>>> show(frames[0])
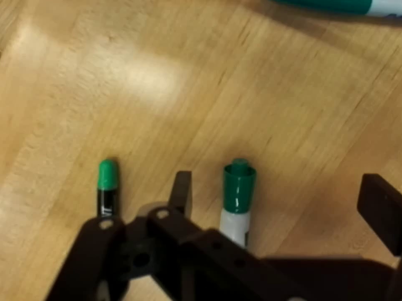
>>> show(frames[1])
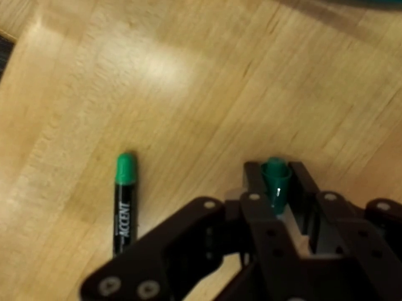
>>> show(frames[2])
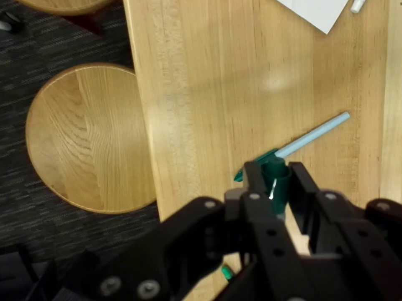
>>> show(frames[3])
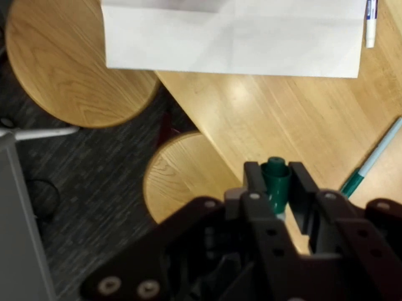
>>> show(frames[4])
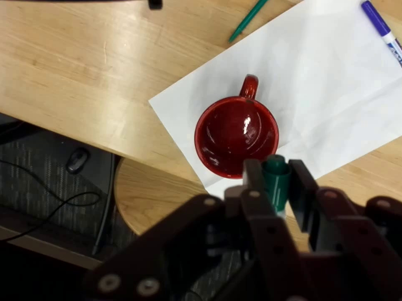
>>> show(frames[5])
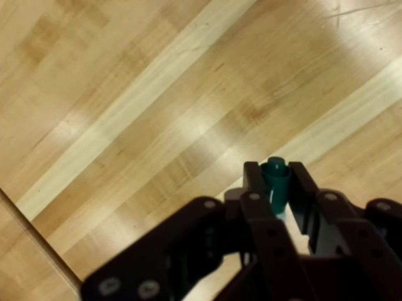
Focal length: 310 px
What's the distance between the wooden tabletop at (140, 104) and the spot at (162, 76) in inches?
Approximately 1.3 inches.
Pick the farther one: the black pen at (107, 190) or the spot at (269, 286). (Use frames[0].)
The black pen at (107, 190).
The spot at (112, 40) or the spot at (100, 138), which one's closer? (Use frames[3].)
The spot at (112, 40).
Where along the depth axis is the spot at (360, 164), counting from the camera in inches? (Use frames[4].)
Approximately 16.0 inches.
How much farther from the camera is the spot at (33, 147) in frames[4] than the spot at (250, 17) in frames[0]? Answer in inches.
49.1 inches.
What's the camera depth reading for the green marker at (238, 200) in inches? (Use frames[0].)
Approximately 6.6 inches.
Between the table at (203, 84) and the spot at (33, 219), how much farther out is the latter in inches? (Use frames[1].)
Approximately 1.0 inches.
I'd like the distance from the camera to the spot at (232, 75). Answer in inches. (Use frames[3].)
Approximately 14.7 inches.
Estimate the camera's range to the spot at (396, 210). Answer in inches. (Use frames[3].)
Approximately 4.4 inches.
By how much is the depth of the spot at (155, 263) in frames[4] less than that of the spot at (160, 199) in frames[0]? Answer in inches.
3.8 inches.
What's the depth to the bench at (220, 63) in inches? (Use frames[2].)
Approximately 12.6 inches.
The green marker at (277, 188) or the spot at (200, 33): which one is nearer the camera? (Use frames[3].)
The green marker at (277, 188).
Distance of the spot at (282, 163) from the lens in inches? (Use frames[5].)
Approximately 6.2 inches.
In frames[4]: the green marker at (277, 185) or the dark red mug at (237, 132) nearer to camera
The green marker.
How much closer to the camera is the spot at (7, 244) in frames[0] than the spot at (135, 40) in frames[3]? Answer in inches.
6.8 inches.
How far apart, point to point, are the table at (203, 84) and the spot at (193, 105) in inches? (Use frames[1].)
Approximately 0.5 inches.
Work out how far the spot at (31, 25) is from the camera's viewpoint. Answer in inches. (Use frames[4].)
Approximately 15.5 inches.
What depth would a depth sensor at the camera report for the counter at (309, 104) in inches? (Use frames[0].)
Approximately 6.7 inches.
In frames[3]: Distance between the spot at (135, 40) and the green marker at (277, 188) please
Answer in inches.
Approximately 11.1 inches.
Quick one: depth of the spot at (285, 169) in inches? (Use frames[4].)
Approximately 6.3 inches.
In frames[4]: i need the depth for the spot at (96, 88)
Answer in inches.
Approximately 16.0 inches.
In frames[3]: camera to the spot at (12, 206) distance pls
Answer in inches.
Approximately 49.2 inches.
